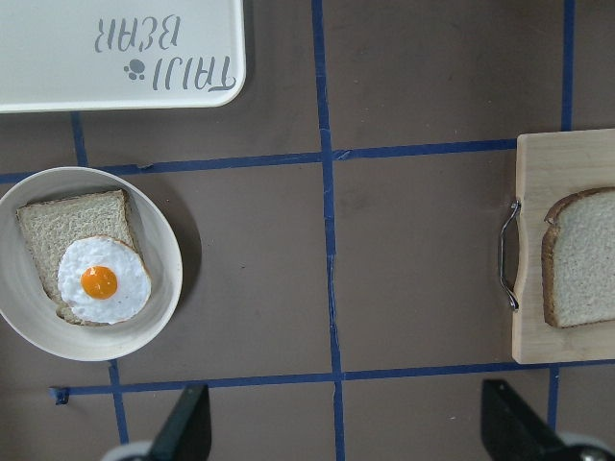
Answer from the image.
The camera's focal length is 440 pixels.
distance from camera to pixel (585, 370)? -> approx. 48.4 centimetres
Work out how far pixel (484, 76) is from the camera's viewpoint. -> approx. 42.8 centimetres
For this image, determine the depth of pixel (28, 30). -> approx. 42.3 centimetres
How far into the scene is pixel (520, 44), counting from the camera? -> approx. 42.2 centimetres
